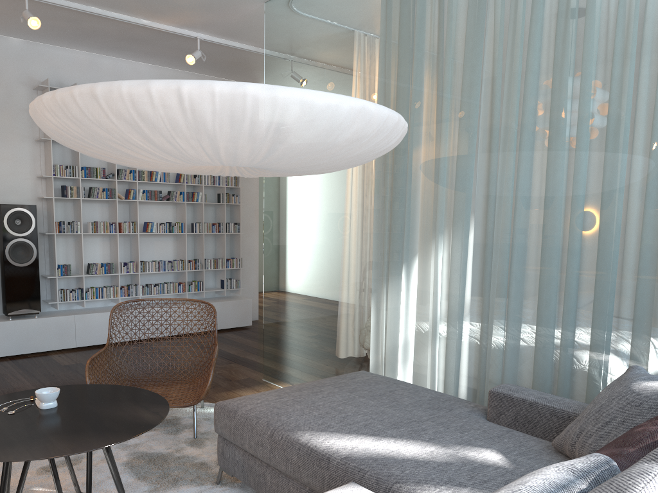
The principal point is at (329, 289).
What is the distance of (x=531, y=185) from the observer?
259cm

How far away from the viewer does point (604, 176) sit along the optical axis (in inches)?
92.0

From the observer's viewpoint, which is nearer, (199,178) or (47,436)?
(47,436)

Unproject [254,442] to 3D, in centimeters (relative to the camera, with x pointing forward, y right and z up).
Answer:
(236, -31, -64)

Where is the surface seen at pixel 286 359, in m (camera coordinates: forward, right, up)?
(4.16, -0.31, -0.51)

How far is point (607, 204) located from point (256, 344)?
3.91 metres

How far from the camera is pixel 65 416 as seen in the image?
7.28ft

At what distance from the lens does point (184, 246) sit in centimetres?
607

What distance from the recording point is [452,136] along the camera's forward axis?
2.90 meters

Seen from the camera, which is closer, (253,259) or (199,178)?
(199,178)

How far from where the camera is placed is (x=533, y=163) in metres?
2.57

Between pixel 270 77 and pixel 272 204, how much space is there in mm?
899

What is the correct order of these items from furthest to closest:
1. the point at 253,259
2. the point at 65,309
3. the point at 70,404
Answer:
1. the point at 253,259
2. the point at 65,309
3. the point at 70,404

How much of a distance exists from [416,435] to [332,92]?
2315 millimetres

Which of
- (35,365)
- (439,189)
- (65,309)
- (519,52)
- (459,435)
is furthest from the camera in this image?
(65,309)

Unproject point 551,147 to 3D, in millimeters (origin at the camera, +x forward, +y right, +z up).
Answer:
(2505, 982, 623)

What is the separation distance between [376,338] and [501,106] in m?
1.47

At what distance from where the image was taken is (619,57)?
2.26 metres

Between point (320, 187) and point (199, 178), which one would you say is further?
point (199, 178)

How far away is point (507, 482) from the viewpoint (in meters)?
1.79

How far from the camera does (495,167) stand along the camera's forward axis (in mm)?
2727

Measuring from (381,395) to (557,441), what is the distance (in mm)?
853

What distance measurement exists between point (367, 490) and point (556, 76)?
1.91 m
